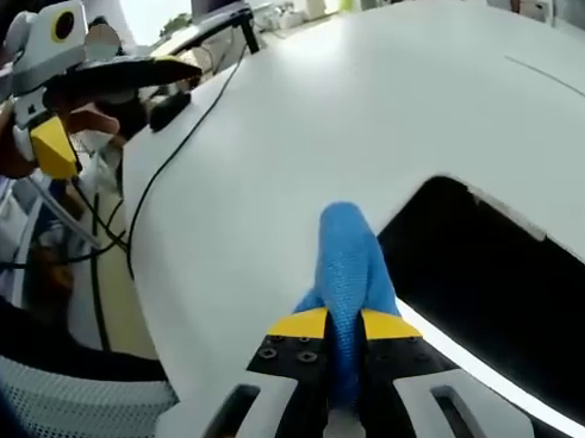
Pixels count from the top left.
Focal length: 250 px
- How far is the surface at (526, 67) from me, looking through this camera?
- The z-distance from the camera to the surface at (526, 67) is 20.5 centimetres.
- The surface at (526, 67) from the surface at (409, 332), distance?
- The distance separating the surface at (526, 67) and the surface at (409, 332) is roughly 43.4 centimetres.
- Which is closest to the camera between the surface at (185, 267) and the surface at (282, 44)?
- Of the surface at (282, 44) and the surface at (185, 267), the one nearer the lens is the surface at (185, 267).
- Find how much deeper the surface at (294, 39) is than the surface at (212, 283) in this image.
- The range offset of the surface at (294, 39) beyond the surface at (212, 283) is 29.7 centimetres.
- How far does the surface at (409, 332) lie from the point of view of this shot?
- By my estimate, the surface at (409, 332) is 8.0 centimetres from the camera.
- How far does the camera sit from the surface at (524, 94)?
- The camera depth at the surface at (524, 94) is 17.7 centimetres.
